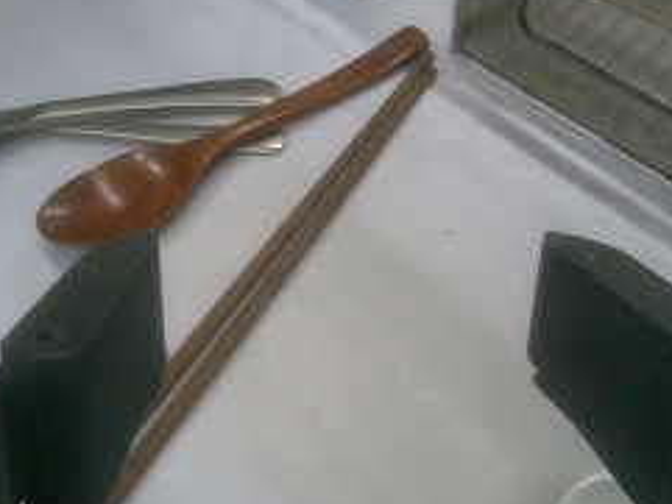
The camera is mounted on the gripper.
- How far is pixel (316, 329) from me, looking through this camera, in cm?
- 21.9 cm.
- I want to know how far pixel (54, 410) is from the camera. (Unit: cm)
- 6.4 cm.
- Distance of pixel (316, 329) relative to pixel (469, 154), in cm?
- 9.5 cm.
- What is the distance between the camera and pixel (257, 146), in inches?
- 10.0 in.
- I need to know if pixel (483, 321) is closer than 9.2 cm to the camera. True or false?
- False.
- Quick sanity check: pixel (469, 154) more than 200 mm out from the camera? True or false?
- True.
